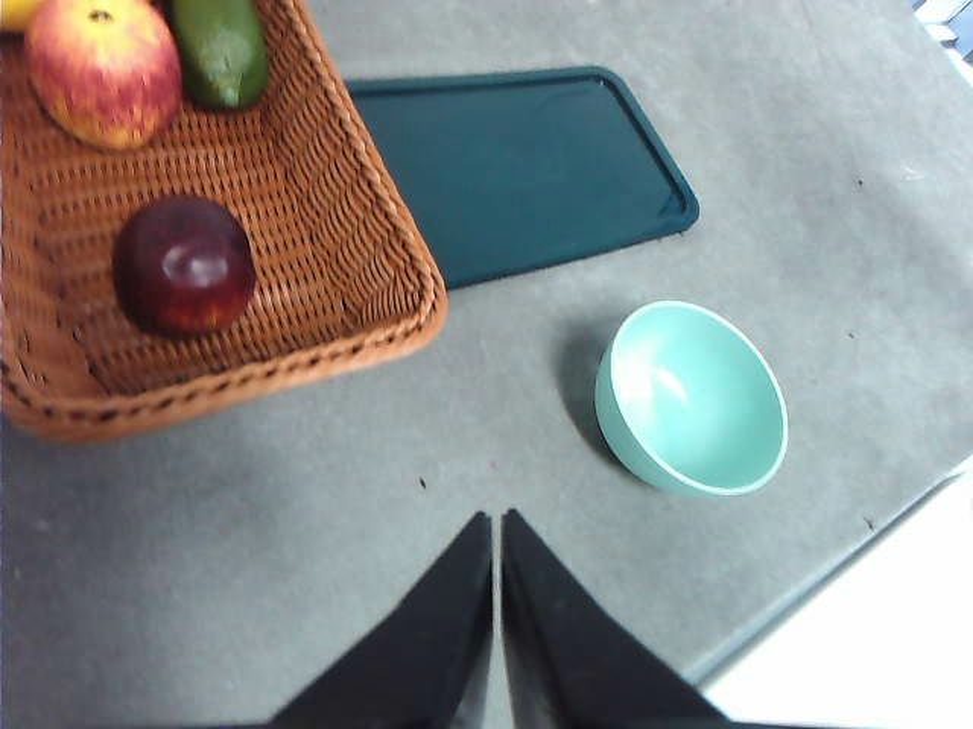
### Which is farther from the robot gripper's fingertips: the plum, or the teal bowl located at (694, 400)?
The teal bowl.

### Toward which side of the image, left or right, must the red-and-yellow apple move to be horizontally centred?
Right.

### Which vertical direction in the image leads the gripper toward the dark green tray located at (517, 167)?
Up.

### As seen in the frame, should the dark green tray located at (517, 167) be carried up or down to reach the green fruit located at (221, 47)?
Up.

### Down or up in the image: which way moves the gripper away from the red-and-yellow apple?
Down.

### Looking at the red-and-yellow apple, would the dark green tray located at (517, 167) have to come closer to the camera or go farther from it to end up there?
Closer.

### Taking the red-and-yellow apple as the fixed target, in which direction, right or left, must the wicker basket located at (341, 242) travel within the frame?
Left.

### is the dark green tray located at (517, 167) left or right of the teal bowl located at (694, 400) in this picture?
Left.

